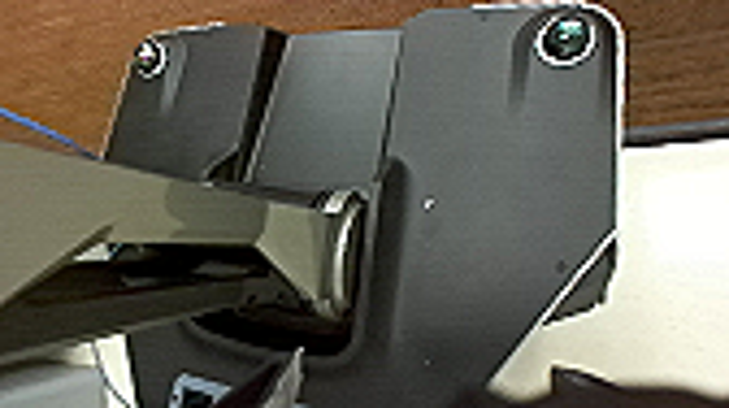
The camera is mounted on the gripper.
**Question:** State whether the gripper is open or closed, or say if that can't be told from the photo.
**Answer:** Can't be told from the photo

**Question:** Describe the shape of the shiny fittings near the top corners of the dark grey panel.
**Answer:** Round

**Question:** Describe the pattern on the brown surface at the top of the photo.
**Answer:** Wood grain

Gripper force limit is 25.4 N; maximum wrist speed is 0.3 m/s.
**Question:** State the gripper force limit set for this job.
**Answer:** 25.4 N

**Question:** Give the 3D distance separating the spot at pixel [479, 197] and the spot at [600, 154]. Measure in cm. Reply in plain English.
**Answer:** About 12.1cm, straight-line.

